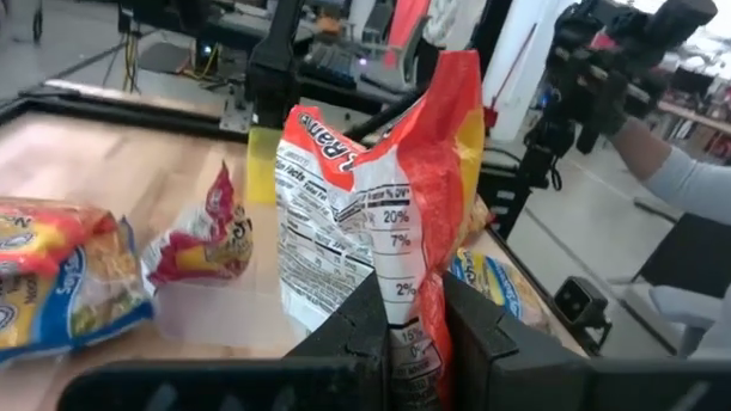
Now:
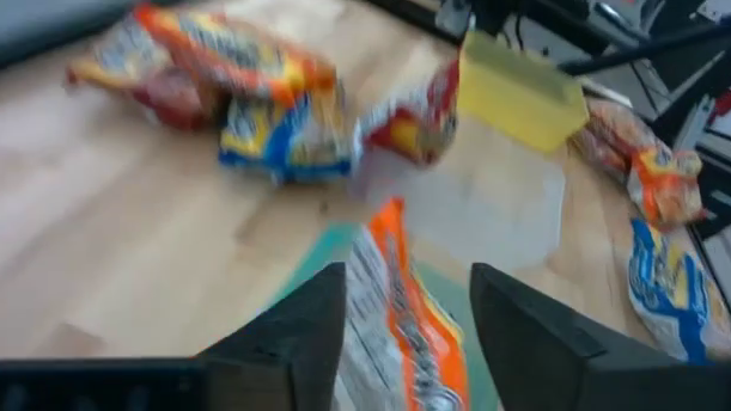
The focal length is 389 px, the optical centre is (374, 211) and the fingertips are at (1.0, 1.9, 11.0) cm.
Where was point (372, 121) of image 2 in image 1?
[155, 257]
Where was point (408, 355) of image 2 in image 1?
out of view
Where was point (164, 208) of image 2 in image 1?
out of view
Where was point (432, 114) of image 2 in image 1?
[216, 227]
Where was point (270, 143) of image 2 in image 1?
[43, 322]
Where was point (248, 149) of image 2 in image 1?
[7, 342]
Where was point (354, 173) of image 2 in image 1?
[158, 311]
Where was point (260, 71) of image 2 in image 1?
out of view
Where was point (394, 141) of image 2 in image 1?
[185, 268]
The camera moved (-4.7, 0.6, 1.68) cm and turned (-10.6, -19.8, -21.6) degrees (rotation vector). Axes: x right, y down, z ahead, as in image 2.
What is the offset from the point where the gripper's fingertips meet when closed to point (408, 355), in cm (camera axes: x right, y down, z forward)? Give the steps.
Same point in image 1: out of view, so can't triangulate
Depth ≈ 19.5 cm
Right of the camera = (x - centre x) × depth / focal length = (408 - 374) × 19.5 / 389 = 1.7 cm
Down from the camera = (y - centre y) × depth / focal length = (355 - 211) × 19.5 / 389 = 7.2 cm
Offset = (right, down, depth) - fingertips = (1.7, 7.2, 19.5) - (1.0, 1.9, 11.0) = (0.7, 5.3, 8.5) cm
Between the fingers? no
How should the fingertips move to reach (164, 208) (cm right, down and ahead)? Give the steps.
Same point in image 1: out of view, so can't triangulate
Depth ≈ 28.5 cm
Right of the camera = (x - centre x) × depth / focal length = (164 - 374) × 28.5 / 389 = -15.4 cm
Down from the camera = (y - centre y) × depth / focal length = (208 - 211) × 28.5 / 389 = -0.2 cm
Offset = (right, down, depth) - fingertips = (-15.4, -0.2, 28.5) - (1.0, 1.9, 11.0) = (-16.4, -2.1, 17.5) cm
Between the fingers? no
